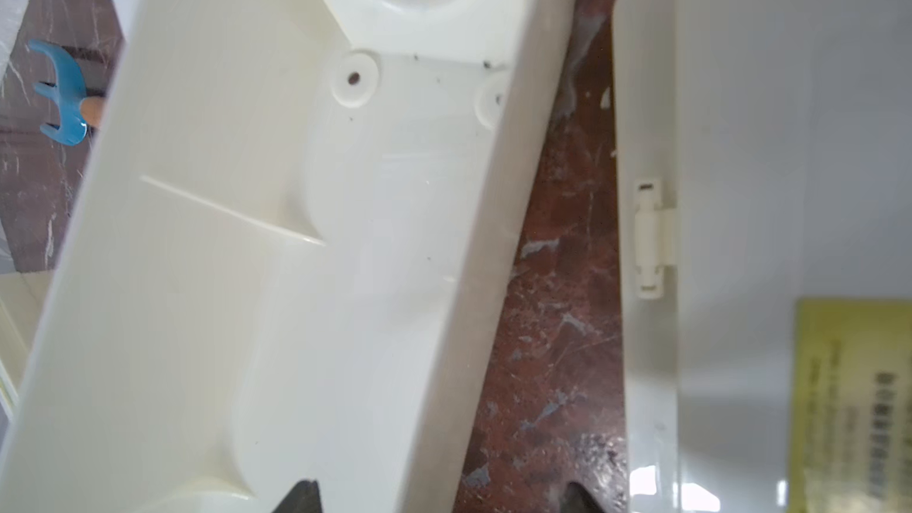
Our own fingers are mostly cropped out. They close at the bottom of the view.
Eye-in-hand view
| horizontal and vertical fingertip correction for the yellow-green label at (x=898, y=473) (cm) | right 9.1, then up 2.0 |
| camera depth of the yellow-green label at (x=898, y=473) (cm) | 7.7 |
